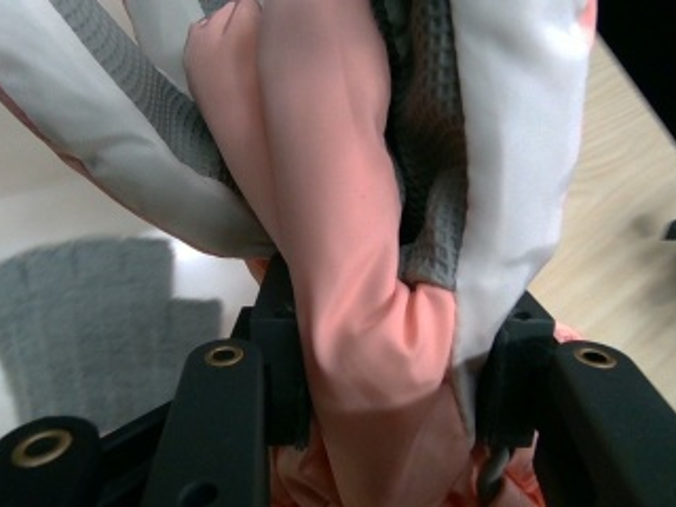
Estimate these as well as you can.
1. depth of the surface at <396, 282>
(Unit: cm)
Estimated at 7.2 cm.
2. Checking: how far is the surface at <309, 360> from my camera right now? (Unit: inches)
2.9 in.
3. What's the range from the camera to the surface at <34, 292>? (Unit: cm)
Close to 24.4 cm.
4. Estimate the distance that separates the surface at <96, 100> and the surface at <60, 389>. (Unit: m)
approx 0.215 m
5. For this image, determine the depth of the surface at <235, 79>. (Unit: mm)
About 73 mm.
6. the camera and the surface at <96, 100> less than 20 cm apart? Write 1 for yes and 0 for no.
1
